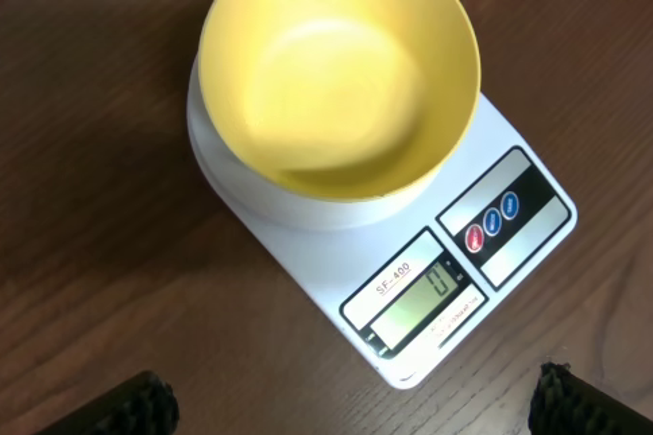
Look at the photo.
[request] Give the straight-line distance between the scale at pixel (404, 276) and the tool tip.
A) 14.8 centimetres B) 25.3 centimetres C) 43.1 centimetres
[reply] A
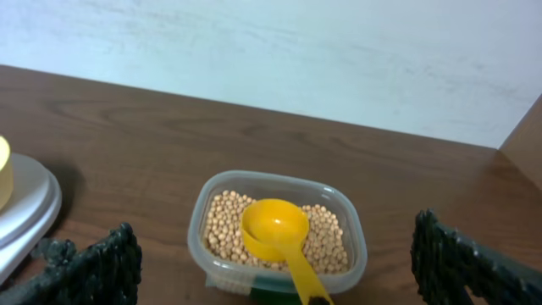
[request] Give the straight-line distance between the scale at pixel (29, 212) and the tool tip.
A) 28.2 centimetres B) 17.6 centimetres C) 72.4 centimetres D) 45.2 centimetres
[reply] A
